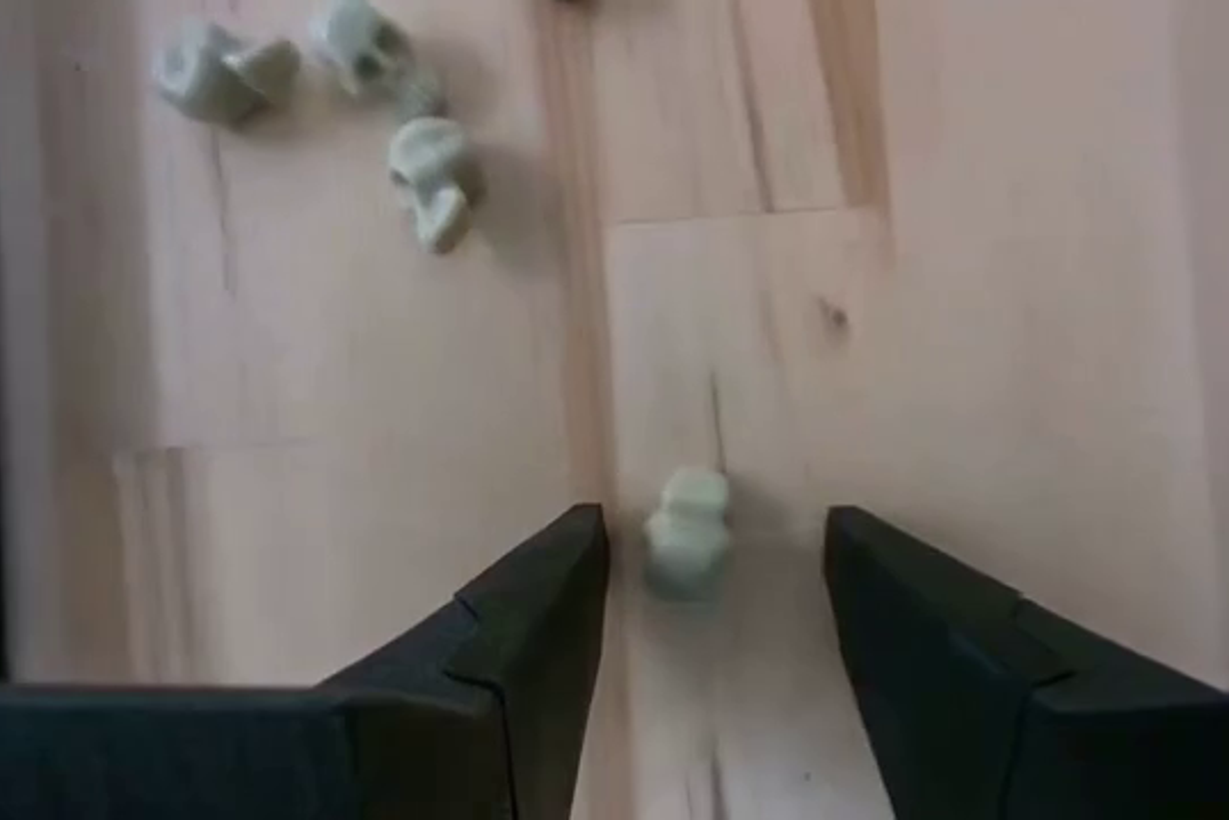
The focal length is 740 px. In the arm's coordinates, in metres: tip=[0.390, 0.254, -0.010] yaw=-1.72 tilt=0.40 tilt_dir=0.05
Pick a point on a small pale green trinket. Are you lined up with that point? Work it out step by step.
Small pale green trinket: pixel (686, 531)
Spot straight below the gripper: (728, 543)
Offset right in the image ~ -0.006 m
Offset up in the image ~ 0.002 m
Image right, in the arm's axes = (cos(yaw), sin(yaw)) = (cos(-1.72), sin(-1.72)) = (-0.149, -0.989)
Image up, in the arm's axes = (-sin(yaw), cos(yaw)) = (0.989, -0.149)
Move = offset right * image right + offset up * image up = -0.006 * (-0.149, -0.989) + 0.002 * (0.989, -0.149) = (0.003, 0.006) m
New position = tip + move = (0.390, 0.254) + (0.003, 0.006) = (0.393, 0.260) m
Distance to move = sqrt(0.003**2 + 0.006**2) = 0.007 m
Lined up (within 0.02 m)? 0.007 < 0.02, so yes
